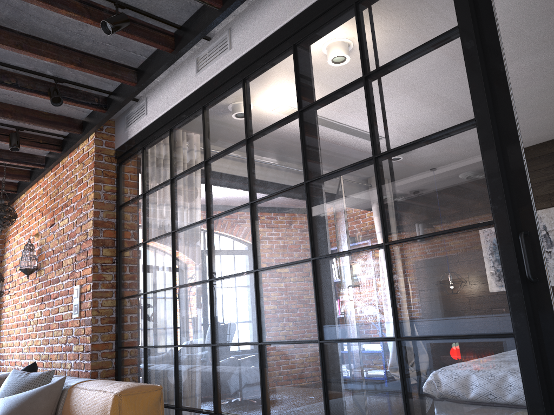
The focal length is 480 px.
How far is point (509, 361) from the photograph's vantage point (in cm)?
155

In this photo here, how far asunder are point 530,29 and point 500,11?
0.38m

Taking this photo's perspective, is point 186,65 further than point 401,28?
Yes

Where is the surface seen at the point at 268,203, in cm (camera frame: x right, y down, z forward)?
(-5, -4, 254)

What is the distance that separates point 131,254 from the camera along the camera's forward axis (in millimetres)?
3712

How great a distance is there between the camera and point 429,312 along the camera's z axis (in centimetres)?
178

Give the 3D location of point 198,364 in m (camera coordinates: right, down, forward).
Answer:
(-0.47, 0.92, 2.88)

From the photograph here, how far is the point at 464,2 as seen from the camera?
1788 mm

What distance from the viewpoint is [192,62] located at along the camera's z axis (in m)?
3.24

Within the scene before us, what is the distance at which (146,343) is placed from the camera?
3.39 meters

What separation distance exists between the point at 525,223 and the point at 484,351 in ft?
1.48

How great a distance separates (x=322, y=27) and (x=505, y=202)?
128 centimetres

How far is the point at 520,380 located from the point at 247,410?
1438 millimetres

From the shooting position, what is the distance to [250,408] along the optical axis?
2.48 m

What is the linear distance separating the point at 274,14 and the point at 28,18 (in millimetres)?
1433

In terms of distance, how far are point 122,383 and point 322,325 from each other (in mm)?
1258

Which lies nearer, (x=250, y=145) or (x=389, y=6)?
(x=389, y=6)

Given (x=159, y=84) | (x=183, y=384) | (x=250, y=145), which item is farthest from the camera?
(x=159, y=84)

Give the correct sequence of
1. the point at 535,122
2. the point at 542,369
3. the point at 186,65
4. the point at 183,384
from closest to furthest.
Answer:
the point at 542,369 → the point at 183,384 → the point at 186,65 → the point at 535,122

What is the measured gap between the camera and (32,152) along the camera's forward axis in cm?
473

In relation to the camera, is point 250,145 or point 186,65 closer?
point 250,145

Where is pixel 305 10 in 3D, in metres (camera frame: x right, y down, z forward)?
(0.15, -1.02, 2.44)

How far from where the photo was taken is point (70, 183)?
4.35m
